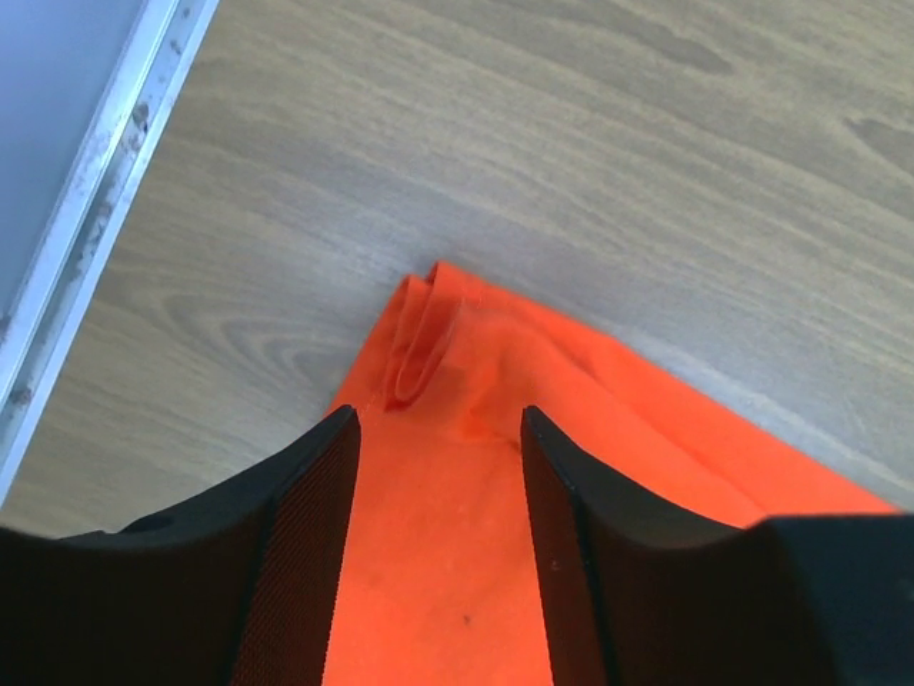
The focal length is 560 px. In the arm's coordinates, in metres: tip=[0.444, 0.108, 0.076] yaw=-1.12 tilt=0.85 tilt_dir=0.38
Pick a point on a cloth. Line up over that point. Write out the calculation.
Cloth: at (643, 429)
Where the gripper would land: (434, 389)
Offset right in the picture ≈ 0.078 m
Offset up in the picture ≈ -0.016 m
Picture right, in the arm's axes = (cos(yaw), sin(yaw)) = (cos(-1.12), sin(-1.12)) = (0.436, -0.900)
Picture up, in the arm's axes = (-sin(yaw), cos(yaw)) = (0.900, 0.436)
Move = offset right × picture right + offset up × picture up = 0.078 × (0.436, -0.900) + (-0.016) × (0.900, 0.436) = (0.020, -0.077) m
Target = tip + move = (0.444, 0.108) + (0.020, -0.077) = (0.464, 0.031) m
Length of the move = √(0.020² + (-0.077)²) = 0.080 m
Lined up before moving (within 0.02 m)? 0.080 ≥ 0.02, so no
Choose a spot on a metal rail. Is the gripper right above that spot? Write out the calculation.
Metal rail: at (86, 215)
Where the gripper would land: (434, 389)
Offset right in the picture ≈ -0.133 m
Offset up in the picture ≈ 0.067 m
Picture right, in the arm's axes = (cos(yaw), sin(yaw)) = (cos(-1.12), sin(-1.12)) = (0.436, -0.900)
Picture up, in the arm's axes = (-sin(yaw), cos(yaw)) = (0.900, 0.436)
Move = offset right × picture right + offset up × picture up = -0.133 × (0.436, -0.900) + 0.067 × (0.900, 0.436) = (0.002, 0.149) m
Target = tip + move = (0.444, 0.108) + (0.002, 0.149) = (0.446, 0.257) m
Length of the move = √(0.002² + 0.149²) = 0.149 m
Lined up (within 0.02 m)? 0.149 ≥ 0.02, so no
